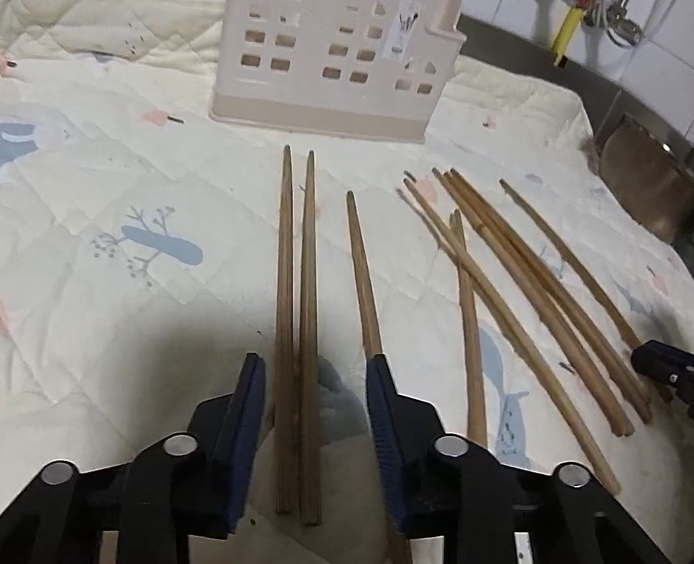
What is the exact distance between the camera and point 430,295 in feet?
0.751

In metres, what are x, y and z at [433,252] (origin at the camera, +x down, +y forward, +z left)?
(-0.018, 0.255, -0.054)

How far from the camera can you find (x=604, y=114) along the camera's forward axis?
567mm

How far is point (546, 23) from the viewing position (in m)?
0.437

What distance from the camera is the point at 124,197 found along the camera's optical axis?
0.690 feet

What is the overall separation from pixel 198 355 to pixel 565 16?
1.988 ft

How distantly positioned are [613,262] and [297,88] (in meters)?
0.312

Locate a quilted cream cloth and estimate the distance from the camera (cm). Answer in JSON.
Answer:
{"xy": [56, 245], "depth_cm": 17.4}

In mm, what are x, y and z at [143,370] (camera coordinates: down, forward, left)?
(37, 151, 82)

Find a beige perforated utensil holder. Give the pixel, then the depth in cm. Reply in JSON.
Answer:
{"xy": [332, 43], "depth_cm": 26.2}

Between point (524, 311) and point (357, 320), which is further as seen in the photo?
point (524, 311)

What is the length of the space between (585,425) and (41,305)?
0.928 feet

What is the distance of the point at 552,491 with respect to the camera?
65mm

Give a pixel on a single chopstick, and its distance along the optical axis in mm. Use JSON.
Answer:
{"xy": [369, 326], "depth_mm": 200}

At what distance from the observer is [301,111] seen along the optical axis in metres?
0.301

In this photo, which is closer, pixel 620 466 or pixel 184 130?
pixel 620 466

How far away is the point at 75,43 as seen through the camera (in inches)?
10.01

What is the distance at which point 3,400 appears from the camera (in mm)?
117

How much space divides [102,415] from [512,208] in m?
0.324

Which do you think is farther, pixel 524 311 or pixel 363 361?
pixel 524 311
